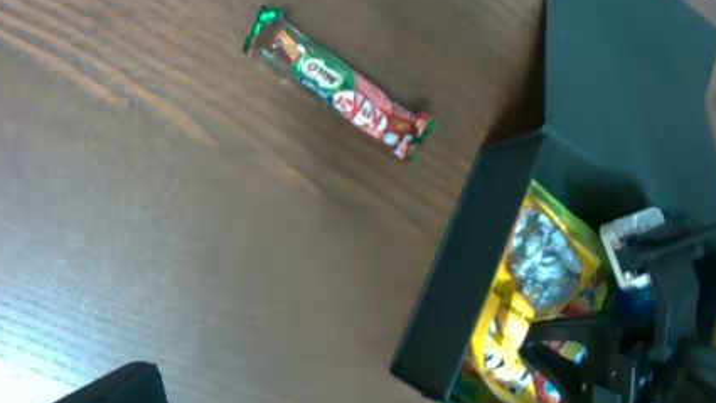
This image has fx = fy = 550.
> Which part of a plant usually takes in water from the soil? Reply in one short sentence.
The roots usually take in water from the soil.
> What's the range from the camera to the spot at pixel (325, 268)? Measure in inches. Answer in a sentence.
The spot at pixel (325, 268) sits 15 inches from the camera.
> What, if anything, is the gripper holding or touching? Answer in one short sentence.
The gripper is at the packets in the dark box, but it's unclear whether it is gripping one.
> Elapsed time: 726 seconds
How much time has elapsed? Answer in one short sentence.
The elapsed time is 726 seconds.
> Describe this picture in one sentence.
A wrapped snack bar in green and red packaging lies on a brown wooden surface beside an open dark box with shiny, colourful packets inside, with part of a gripper in view.
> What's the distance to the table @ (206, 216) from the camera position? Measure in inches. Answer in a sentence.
Along the camera's viewing axis, the table @ (206, 216) is 14 inches out.
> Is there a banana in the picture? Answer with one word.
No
